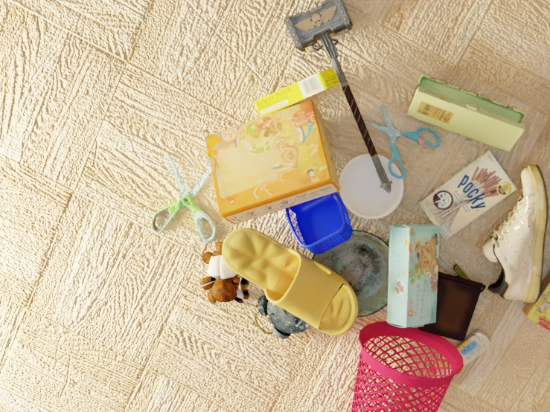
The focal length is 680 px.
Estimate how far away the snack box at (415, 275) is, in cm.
116.8
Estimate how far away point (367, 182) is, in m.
1.143
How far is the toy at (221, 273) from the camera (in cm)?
121.5
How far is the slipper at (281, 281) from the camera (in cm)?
115.1
